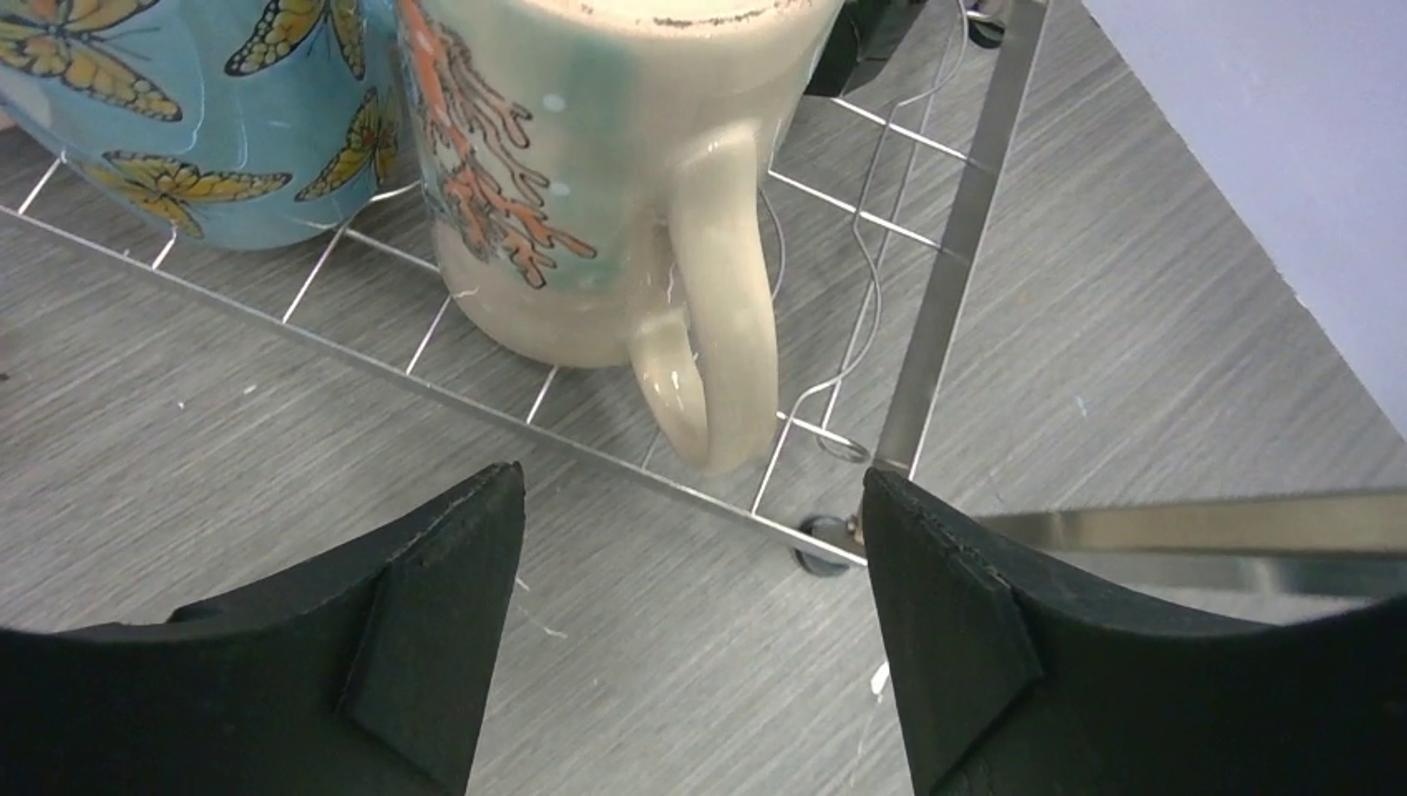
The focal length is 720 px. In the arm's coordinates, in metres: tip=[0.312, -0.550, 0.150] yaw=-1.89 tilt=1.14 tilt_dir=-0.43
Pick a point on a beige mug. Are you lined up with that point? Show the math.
Beige mug: pixel (603, 108)
Spot straight below the gripper: (621, 532)
Gap right in the image ≈ -0.025 m
Gap up in the image ≈ 0.051 m
Image right, in the arm's axes = (cos(yaw), sin(yaw)) = (cos(-1.89), sin(-1.89)) = (-0.314, -0.949)
Image up, in the arm's axes = (-sin(yaw), cos(yaw)) = (0.949, -0.314)
Move = gap right × image right + gap up × image up = -0.025 × (-0.314, -0.949) + 0.051 × (0.949, -0.314) = (0.056, 0.008) m
Target = tip + move = (0.312, -0.550) + (0.056, 0.008) = (0.368, -0.542) m
Distance to move = √(0.056² + 0.008²) = 0.057 m
Lined up (within 0.02 m)? 0.057 ≥ 0.02, so no
